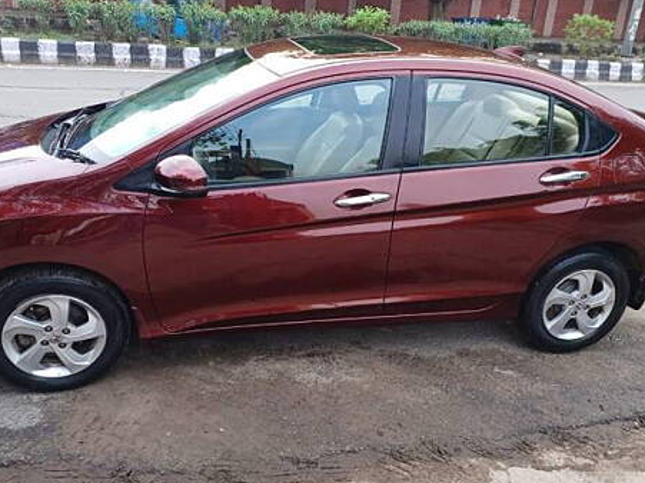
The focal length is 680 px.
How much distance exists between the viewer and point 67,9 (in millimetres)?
15086

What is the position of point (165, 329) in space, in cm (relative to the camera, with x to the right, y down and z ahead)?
(-74, 41, 318)

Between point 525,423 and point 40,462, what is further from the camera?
point 525,423

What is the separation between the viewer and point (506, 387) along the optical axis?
344 cm

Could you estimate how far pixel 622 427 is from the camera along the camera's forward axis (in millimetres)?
3212

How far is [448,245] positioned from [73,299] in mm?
1771

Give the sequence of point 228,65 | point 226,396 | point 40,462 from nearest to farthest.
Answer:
point 40,462 → point 226,396 → point 228,65

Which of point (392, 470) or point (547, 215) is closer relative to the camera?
point (392, 470)

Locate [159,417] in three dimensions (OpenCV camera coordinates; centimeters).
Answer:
(-72, 78, 298)

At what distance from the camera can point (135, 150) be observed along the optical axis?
301cm

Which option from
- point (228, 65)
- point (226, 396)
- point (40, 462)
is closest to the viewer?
point (40, 462)

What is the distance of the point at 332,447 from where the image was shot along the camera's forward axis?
2881 millimetres

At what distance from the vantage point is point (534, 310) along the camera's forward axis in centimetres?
368

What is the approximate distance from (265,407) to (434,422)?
0.78 metres

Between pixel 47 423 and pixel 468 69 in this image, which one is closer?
pixel 47 423

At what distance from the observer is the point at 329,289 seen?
3313 millimetres

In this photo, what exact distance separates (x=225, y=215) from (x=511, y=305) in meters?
1.66

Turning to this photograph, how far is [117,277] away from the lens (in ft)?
9.81

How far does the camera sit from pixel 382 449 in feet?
9.51

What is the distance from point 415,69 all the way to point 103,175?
1.54 meters

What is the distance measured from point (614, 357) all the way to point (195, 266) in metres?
2.39

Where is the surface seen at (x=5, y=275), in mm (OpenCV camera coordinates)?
(-1355, 144, 2892)

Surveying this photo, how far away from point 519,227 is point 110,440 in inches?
85.4
